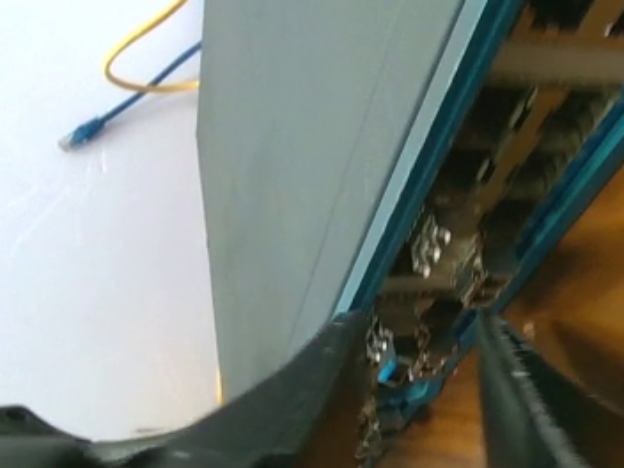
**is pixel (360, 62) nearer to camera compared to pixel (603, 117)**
no

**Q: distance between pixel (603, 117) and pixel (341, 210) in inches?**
2.4 inches

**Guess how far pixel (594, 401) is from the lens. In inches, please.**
3.6 inches

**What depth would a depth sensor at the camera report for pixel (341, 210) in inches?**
6.0 inches

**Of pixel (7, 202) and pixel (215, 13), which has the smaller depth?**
pixel (215, 13)

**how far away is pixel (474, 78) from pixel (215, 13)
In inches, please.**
11.7 inches

